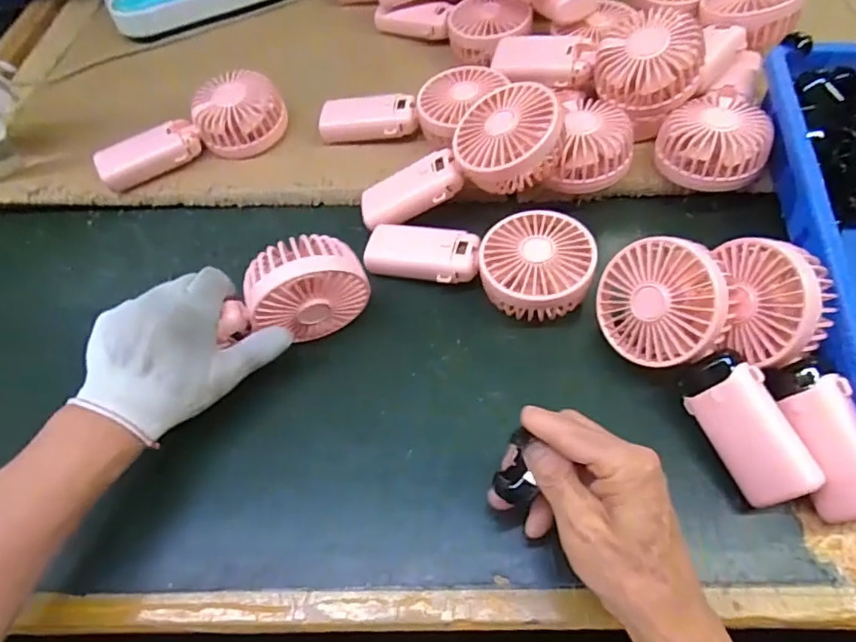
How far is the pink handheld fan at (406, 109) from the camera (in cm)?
52.5
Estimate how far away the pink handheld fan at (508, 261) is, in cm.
44.0
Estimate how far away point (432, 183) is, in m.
0.440
